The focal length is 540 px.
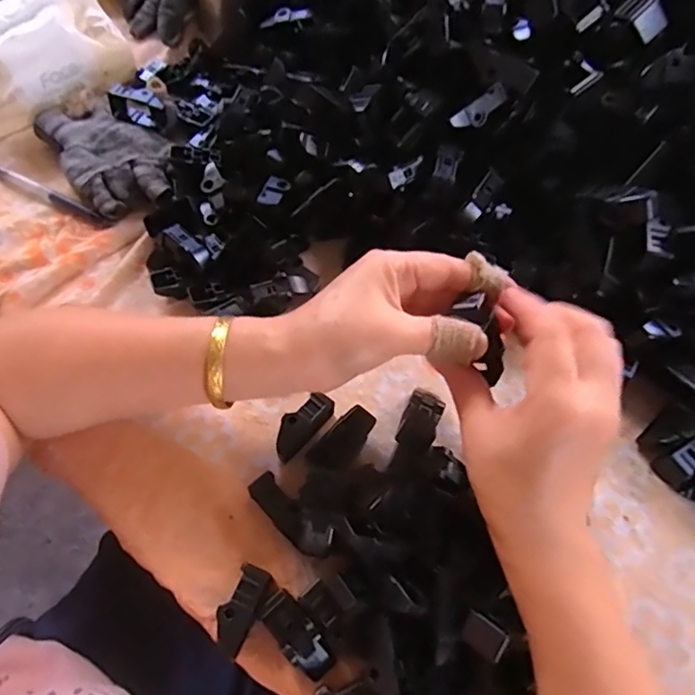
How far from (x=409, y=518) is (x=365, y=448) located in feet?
0.195

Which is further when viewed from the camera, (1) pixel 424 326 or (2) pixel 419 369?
(2) pixel 419 369

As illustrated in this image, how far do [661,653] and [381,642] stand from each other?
6.64 inches

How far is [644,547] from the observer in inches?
13.57

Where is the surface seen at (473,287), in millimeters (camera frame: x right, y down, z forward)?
(67, -32, 307)

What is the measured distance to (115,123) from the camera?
1.457 feet

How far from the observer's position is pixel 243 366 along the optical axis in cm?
28.9

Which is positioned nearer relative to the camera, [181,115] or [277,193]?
[277,193]

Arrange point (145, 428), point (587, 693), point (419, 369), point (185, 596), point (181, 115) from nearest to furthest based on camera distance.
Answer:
point (587, 693)
point (185, 596)
point (145, 428)
point (419, 369)
point (181, 115)

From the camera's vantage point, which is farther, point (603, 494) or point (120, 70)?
point (120, 70)

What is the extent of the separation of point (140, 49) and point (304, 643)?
21.64 inches

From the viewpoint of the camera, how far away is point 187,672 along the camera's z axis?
38.7 cm

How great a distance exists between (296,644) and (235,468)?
4.44 inches

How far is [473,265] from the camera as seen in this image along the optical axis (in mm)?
305

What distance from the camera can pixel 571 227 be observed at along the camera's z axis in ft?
1.269

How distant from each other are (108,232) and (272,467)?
0.232m

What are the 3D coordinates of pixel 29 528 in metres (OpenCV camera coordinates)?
(-0.624, 0.355, 0.979)

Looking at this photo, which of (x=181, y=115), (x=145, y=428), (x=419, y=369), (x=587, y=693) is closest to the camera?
(x=587, y=693)

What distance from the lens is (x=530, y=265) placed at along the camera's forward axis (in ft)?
1.310

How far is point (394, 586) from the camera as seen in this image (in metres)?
0.286

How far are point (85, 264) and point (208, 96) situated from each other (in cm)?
19.4

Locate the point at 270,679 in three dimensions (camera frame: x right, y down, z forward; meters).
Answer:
(-0.045, 0.189, 0.292)

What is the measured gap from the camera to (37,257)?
406 millimetres
